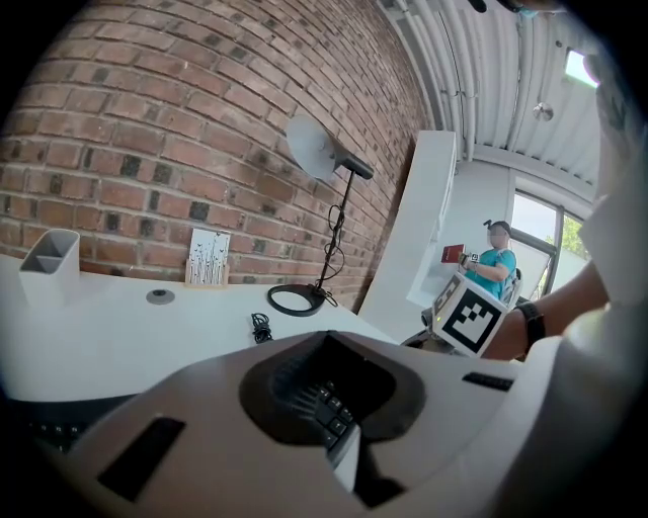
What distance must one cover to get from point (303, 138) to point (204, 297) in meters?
0.43

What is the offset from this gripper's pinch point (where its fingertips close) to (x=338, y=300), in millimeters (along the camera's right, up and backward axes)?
(73, -217, -795)

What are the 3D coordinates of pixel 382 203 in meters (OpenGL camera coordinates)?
(0.352, 0.329, -0.887)

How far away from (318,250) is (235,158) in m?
0.43

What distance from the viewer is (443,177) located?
2.456ft

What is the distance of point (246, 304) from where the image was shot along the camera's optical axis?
0.33 meters

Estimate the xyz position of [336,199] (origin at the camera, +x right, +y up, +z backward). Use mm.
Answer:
(46, 233, -599)

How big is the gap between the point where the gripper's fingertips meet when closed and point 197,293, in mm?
340

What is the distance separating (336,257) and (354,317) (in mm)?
345

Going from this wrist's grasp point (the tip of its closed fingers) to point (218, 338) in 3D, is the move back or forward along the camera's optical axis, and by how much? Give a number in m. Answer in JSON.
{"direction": "forward", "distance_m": 0.089}

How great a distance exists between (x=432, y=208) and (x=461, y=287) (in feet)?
2.93

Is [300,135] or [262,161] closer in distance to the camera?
[300,135]

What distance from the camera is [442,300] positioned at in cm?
15.8

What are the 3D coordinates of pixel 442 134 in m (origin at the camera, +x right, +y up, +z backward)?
(0.825, 0.864, -0.734)

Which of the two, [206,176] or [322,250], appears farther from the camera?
[322,250]

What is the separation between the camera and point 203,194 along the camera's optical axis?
0.28m

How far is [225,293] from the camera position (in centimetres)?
32.8

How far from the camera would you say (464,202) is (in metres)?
1.32

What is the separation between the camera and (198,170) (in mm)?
255

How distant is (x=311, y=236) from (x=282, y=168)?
10.16 inches

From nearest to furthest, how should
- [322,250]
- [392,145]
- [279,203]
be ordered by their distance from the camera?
[279,203], [322,250], [392,145]

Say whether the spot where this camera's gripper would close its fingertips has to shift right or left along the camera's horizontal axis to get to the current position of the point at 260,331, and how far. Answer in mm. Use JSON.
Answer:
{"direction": "left", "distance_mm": 119}

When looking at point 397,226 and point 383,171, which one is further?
point 397,226

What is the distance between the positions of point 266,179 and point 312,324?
398mm

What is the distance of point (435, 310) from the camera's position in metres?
0.16

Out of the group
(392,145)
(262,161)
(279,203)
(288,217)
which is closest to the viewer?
(262,161)

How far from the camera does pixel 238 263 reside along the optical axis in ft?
1.32
